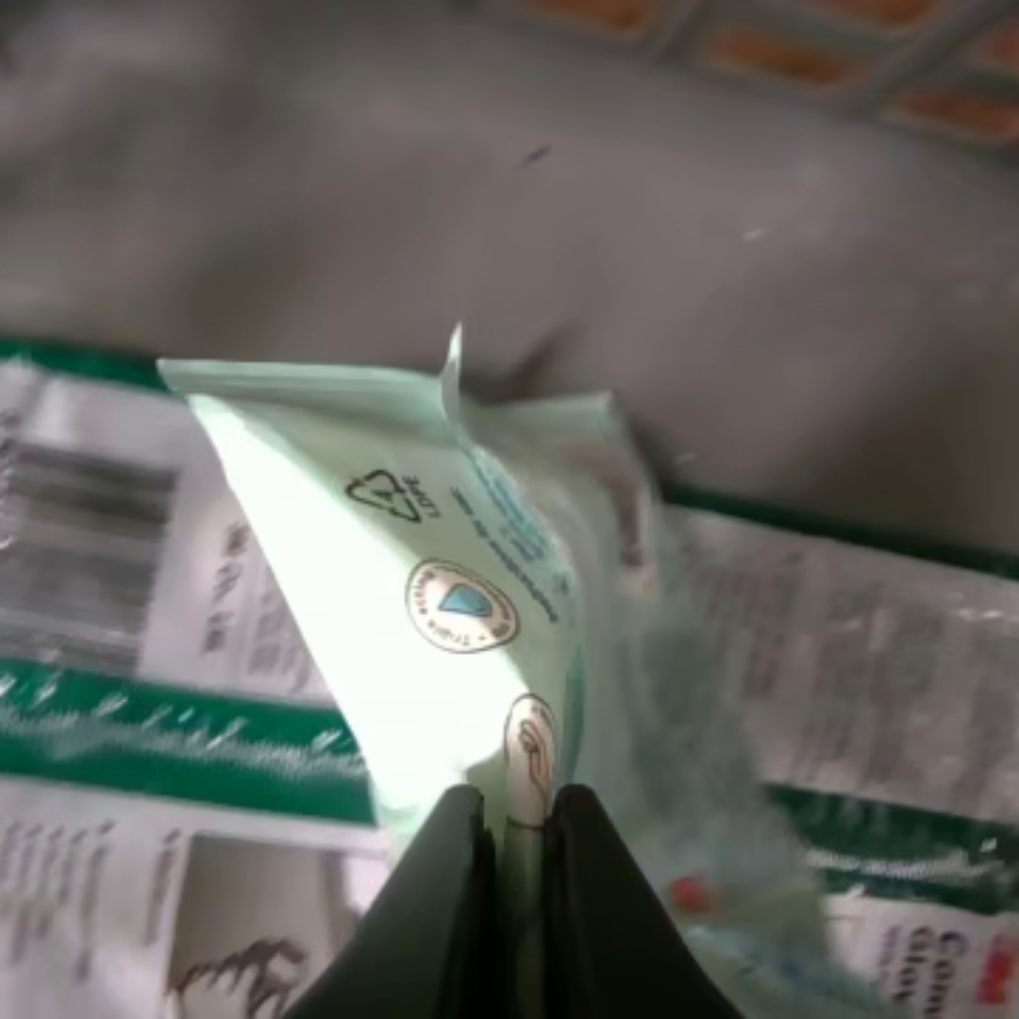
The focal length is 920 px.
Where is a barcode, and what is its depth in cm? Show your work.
Position in the image: (69, 510)
Edge pixels: (37, 660), (81, 455)
Apparent size = √((81 - 37)² + (660 - 455)²) = 210 px
Actual size ≈ 3.6 cm
Distance = focal length × actual size / apparent size = 920 × 3.6 / 210 = 15.8 cm
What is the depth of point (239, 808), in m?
0.164
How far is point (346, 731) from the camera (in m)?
0.167
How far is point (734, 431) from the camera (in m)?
0.183
